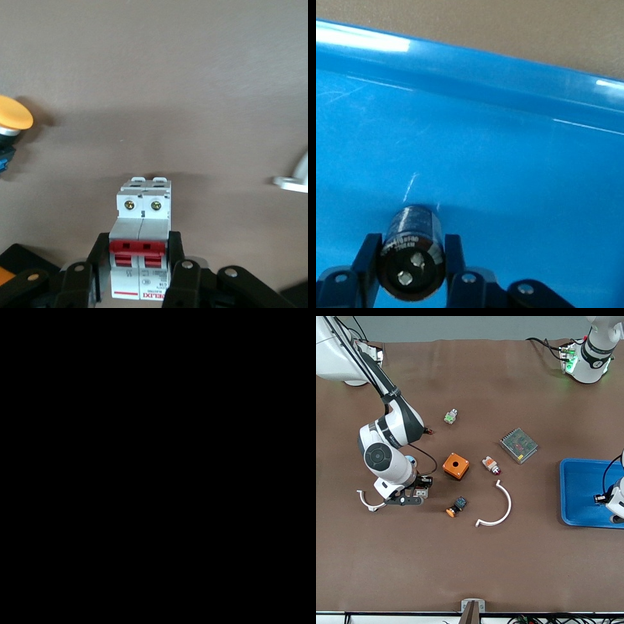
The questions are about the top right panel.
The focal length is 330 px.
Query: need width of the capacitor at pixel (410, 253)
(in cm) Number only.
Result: 2.8
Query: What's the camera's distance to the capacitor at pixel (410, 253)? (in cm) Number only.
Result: 14.1
